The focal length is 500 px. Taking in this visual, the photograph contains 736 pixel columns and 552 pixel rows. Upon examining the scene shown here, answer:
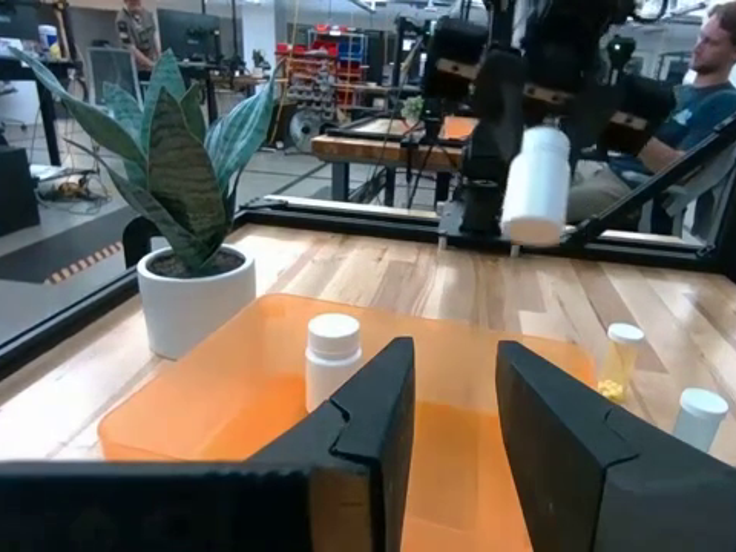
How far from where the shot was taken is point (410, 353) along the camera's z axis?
0.323ft

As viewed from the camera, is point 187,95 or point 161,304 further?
point 161,304

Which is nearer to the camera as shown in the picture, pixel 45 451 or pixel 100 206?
pixel 45 451

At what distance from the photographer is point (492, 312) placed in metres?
0.545

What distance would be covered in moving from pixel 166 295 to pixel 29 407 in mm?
119

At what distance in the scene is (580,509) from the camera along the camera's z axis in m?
0.062

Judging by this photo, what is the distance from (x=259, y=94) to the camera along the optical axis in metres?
0.432

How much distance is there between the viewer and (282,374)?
0.420m

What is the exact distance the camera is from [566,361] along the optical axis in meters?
0.347

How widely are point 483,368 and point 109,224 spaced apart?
3523 millimetres

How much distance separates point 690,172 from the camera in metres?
0.661

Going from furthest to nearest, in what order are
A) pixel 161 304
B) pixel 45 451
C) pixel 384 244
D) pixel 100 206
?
pixel 100 206 → pixel 384 244 → pixel 161 304 → pixel 45 451

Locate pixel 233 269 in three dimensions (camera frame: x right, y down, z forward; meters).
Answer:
(-0.118, -0.006, 0.455)

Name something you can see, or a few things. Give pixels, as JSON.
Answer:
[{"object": "person", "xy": [712, 63]}]

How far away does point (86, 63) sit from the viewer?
4143 mm

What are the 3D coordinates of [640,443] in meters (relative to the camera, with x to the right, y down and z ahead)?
(0.034, 0.021, 0.059)

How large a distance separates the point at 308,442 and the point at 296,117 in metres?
4.516

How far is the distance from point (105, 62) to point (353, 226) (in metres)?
4.242
